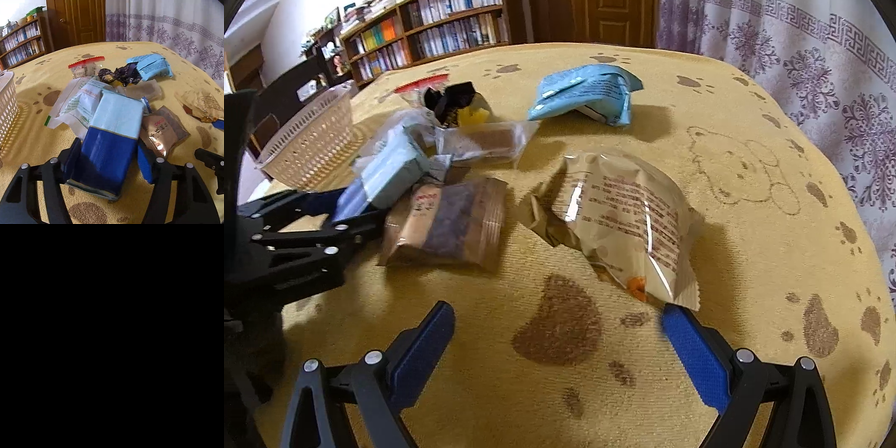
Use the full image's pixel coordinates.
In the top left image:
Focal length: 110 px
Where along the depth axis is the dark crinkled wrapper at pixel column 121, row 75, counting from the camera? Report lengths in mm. The camera is 141 mm from the dark crinkled wrapper at pixel column 121, row 75.
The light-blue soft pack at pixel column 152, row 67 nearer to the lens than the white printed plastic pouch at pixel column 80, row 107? no
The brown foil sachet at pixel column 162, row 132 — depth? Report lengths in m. The camera is 0.115 m from the brown foil sachet at pixel column 162, row 132.
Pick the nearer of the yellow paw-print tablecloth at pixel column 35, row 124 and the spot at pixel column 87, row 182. The spot at pixel column 87, row 182 is closest.
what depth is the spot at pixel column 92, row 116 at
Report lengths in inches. About 5.1 in from the camera.
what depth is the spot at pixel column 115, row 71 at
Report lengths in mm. 146 mm, roughly.
